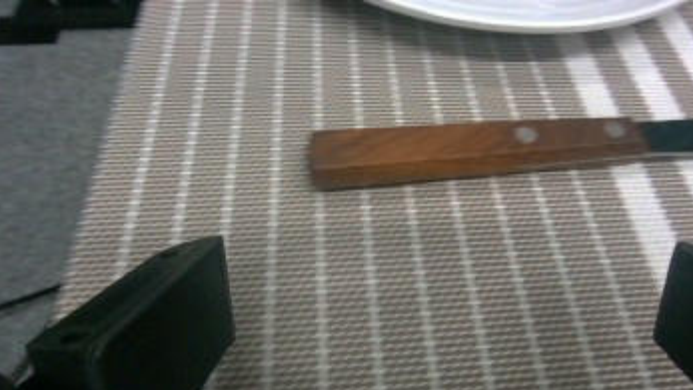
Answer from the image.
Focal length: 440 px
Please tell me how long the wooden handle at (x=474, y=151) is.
About 10.3 centimeters.

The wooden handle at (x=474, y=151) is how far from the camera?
The wooden handle at (x=474, y=151) sits about 12.7 centimeters away.

